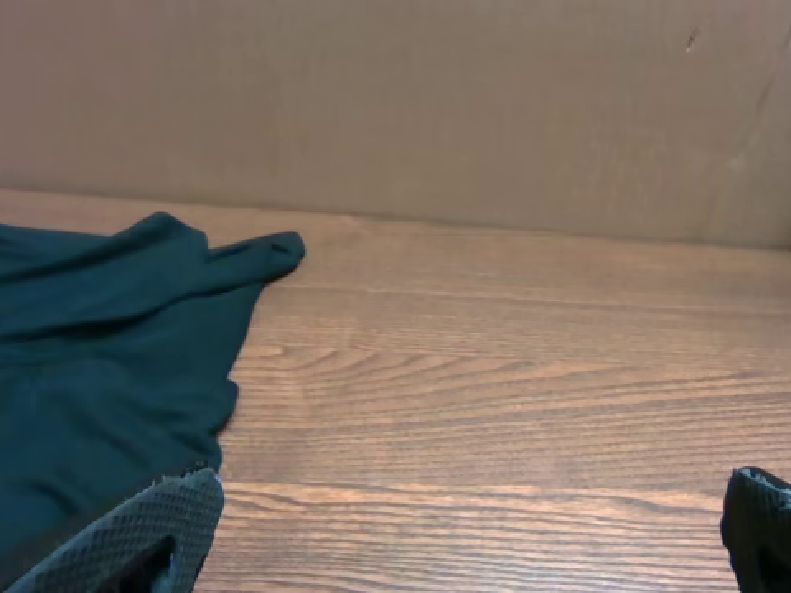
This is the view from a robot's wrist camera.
Operator: What depth does the camera see the black shirt at (60,379) at?
1) 44.8 cm 2) 20.9 cm 3) 30.6 cm 4) 65.7 cm
Robot: 3
Operator: What lateral offset do the fingertips have to make up to be aligned with the black shirt at (60,379)?
1) 23.8 cm left 2) 23.8 cm right
Robot: 1
